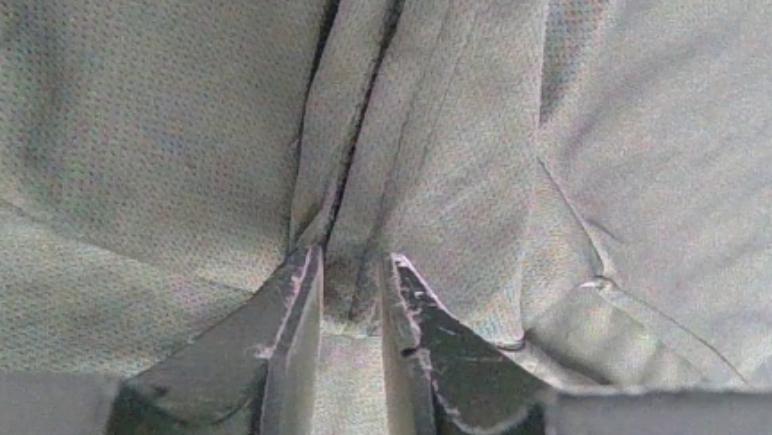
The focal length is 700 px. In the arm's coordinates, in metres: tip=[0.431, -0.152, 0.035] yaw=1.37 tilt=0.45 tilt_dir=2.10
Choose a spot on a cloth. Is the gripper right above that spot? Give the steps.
Cloth: pixel (547, 24)
Going straight down, the gripper lands at: (323, 225)
Error right in the image ~ 0.055 m
Error up in the image ~ 0.043 m
Image right, in the arm's axes = (cos(yaw), sin(yaw)) = (cos(1.37), sin(1.37)) = (0.199, 0.980)
Image up, in the arm's axes = (-sin(yaw), cos(yaw)) = (-0.980, 0.199)
Move = error right * image right + error up * image up = 0.055 * (0.199, 0.980) + 0.043 * (-0.980, 0.199) = (-0.031, 0.062) m
Goal = tip + move = (0.431, -0.152) + (-0.031, 0.062) = (0.400, -0.090) m
Length of the move = sqrt((-0.031)**2 + 0.062**2) = 0.069 m
Lined up (within 0.02 m)? 0.069 >= 0.02, so no
